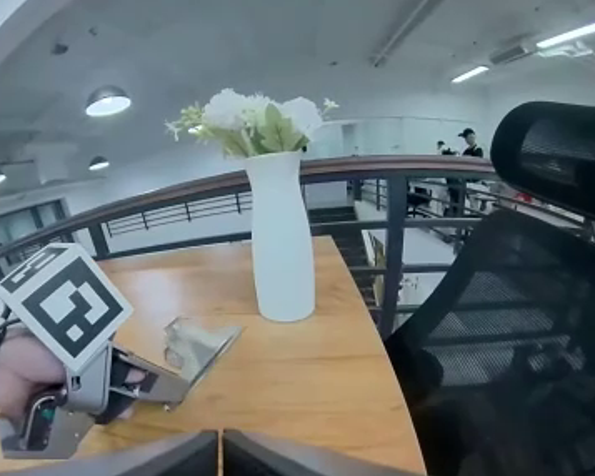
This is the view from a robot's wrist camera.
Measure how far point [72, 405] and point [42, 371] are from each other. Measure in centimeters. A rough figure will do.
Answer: Roughly 3 cm.
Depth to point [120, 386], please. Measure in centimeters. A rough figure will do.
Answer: Point [120, 386] sits about 15 cm away.
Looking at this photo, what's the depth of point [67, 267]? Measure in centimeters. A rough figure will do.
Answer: It's 13 cm away.
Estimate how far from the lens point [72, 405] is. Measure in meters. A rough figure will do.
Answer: Maybe 0.10 m.
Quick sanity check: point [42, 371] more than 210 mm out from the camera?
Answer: nope
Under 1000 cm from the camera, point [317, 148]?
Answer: yep
